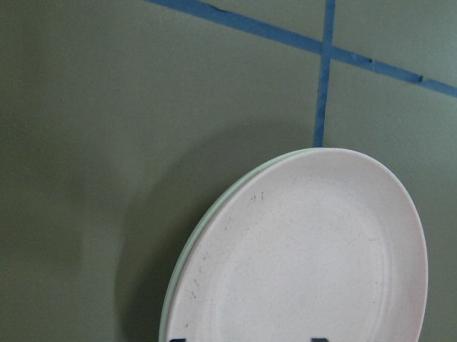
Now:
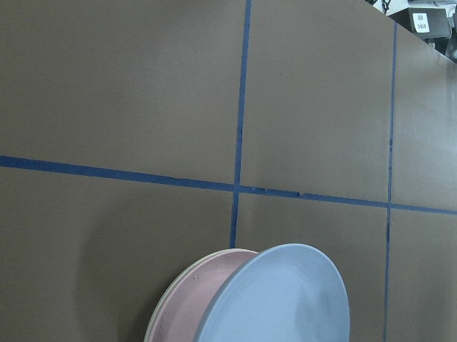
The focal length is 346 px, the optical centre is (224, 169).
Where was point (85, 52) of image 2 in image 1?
out of view
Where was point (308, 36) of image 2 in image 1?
out of view
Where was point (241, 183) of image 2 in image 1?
[334, 42]
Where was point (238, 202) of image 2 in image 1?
[329, 75]
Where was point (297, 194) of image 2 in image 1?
[419, 79]
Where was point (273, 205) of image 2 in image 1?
[382, 91]
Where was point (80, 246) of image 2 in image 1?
[25, 116]
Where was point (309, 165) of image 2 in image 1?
[438, 34]
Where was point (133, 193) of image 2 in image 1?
[136, 24]
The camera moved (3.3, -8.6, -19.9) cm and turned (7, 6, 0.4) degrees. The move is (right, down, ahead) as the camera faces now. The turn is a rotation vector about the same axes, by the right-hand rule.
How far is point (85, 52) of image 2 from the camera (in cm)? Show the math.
Match in image 1: out of view, so can't triangulate
Estimated depth ≈ 37.3 cm
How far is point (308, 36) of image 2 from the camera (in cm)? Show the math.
Match in image 1: out of view, so can't triangulate
Estimated depth ≈ 58.9 cm
